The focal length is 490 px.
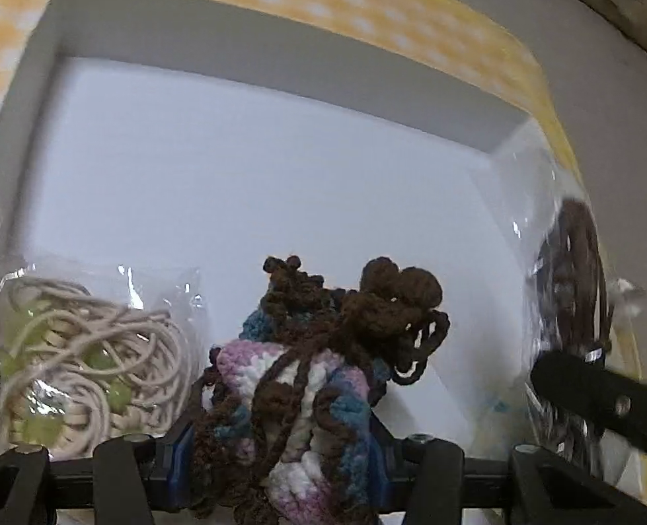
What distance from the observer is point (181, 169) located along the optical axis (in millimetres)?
229

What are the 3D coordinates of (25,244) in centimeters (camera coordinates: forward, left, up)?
(17.7, 12.2, 1.0)

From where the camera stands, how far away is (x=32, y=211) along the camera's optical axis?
0.184 meters

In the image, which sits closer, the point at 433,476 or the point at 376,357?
the point at 433,476

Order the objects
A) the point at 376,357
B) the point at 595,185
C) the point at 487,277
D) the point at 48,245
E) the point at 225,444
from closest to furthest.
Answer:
the point at 225,444 < the point at 376,357 < the point at 48,245 < the point at 487,277 < the point at 595,185

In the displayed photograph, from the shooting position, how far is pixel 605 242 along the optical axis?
41.7cm

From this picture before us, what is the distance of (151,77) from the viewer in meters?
0.245

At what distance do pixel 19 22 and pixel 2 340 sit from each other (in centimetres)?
21.1

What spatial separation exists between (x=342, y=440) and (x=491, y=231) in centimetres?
24.5

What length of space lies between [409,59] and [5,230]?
242mm

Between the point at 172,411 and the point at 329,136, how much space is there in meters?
0.190

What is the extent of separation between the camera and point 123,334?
151mm

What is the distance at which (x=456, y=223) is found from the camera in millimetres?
306

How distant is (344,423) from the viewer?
11.4cm

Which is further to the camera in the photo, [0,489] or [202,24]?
[202,24]

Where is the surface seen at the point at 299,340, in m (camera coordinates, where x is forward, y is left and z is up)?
(0.134, 0.007, -0.021)

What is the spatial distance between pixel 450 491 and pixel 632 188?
0.581 m

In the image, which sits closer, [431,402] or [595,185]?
[431,402]

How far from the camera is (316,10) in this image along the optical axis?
1.156ft

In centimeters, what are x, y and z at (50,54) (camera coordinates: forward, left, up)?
(20.3, 13.3, 10.8)

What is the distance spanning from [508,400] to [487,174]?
0.179 metres

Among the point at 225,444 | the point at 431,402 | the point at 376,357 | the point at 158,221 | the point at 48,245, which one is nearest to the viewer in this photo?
the point at 225,444

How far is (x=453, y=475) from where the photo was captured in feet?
0.274
